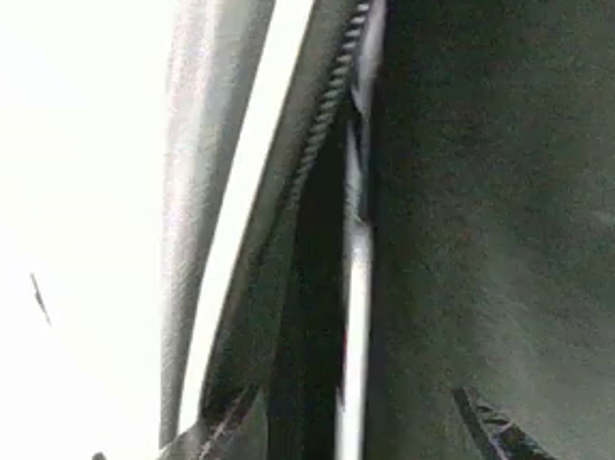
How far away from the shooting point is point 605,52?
0.526 ft

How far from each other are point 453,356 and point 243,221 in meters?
0.086

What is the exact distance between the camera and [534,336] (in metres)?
0.184

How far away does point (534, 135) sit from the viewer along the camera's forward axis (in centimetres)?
17.6

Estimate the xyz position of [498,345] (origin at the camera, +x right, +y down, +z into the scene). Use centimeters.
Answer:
(4.4, 2.7, 19.0)

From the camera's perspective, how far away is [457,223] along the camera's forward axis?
19.3 cm

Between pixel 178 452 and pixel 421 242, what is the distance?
10.4cm

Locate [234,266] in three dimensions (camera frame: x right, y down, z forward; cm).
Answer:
(-1.1, 0.6, 13.5)

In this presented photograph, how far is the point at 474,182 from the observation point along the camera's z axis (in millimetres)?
188

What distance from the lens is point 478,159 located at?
18.7 cm

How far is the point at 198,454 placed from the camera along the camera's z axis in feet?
0.354

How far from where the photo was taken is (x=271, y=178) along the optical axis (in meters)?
0.129

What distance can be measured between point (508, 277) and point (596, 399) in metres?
0.033

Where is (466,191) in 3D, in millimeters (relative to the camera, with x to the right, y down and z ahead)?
(36, -9, 190)

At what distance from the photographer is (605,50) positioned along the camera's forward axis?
6.31 inches
